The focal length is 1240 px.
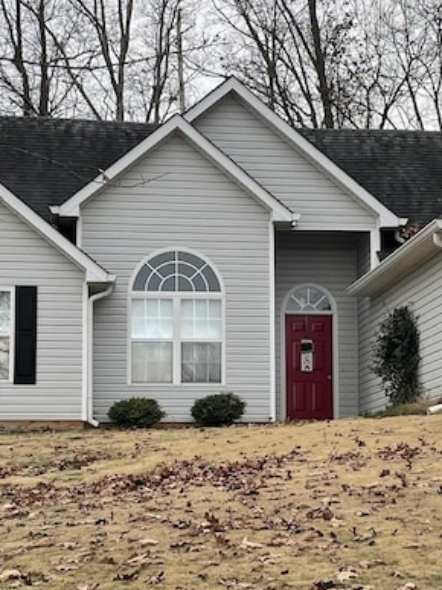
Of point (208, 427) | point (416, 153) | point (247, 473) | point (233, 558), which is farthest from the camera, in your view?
point (416, 153)

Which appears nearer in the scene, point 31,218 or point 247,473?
point 247,473

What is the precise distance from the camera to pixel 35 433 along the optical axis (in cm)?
1981

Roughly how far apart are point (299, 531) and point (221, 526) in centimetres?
69

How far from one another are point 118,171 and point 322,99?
16457 mm

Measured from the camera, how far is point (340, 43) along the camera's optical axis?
37543 mm

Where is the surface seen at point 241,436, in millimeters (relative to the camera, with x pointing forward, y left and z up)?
(17450, -289, -1992)

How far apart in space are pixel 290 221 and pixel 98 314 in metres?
3.81

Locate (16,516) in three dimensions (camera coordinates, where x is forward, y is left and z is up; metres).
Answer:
(11.63, 1.89, -2.05)

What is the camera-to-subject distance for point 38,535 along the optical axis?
10.5 meters

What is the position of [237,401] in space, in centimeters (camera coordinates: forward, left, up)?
(2132, -28, -183)

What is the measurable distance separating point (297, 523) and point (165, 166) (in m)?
12.9

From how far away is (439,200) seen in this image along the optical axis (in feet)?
81.6

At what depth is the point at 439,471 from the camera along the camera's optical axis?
12.4 m

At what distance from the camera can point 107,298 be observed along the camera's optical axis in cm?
2182

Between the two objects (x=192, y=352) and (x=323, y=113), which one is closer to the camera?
(x=192, y=352)

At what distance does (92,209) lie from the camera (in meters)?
22.1

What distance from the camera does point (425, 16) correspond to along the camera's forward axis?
3862 cm

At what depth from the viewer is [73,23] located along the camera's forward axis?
37531 mm

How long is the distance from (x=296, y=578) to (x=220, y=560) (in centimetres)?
83

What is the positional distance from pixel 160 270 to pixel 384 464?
967 cm

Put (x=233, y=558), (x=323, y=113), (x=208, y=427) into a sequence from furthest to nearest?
1. (x=323, y=113)
2. (x=208, y=427)
3. (x=233, y=558)

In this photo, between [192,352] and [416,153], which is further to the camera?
[416,153]
